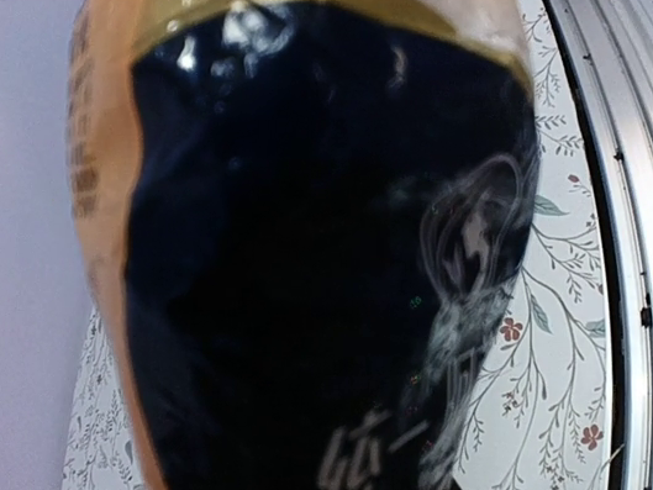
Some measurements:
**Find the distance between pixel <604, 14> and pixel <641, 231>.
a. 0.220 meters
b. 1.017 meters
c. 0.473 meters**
a

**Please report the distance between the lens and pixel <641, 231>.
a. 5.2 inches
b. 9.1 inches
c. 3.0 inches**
b

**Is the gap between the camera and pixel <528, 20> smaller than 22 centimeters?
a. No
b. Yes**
a

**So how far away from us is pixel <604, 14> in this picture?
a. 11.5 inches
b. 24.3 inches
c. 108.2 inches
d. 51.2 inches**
a

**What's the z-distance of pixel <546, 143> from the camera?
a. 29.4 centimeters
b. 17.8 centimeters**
a

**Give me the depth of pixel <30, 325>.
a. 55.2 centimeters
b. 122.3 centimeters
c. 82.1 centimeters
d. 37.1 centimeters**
a

